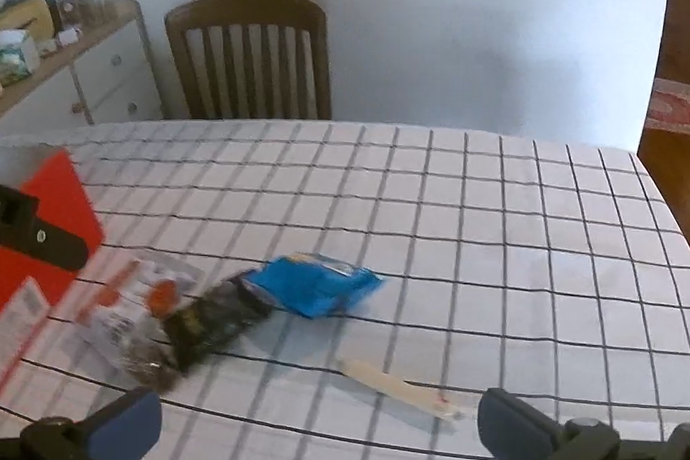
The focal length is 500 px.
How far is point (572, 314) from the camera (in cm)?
33.2
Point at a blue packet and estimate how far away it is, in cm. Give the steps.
Pixel: (319, 285)
Endpoints: (252, 270), (361, 300)
Span in pixels = sqrt((361 - 252)^2 + (300 - 270)^2) = 113 px
Actual span ≈ 8.0 cm
Distance from the camera = focal length * actual span / span in pixels = 500 * 8.0 / 113 = 35.4 cm
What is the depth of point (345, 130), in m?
0.540
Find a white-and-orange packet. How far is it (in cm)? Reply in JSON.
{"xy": [137, 302], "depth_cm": 34.9}
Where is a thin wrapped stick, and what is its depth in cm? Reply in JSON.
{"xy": [400, 390], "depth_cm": 29.9}
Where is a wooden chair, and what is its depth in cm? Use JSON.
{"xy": [252, 60], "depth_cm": 112.4}
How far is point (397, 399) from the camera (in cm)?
30.3
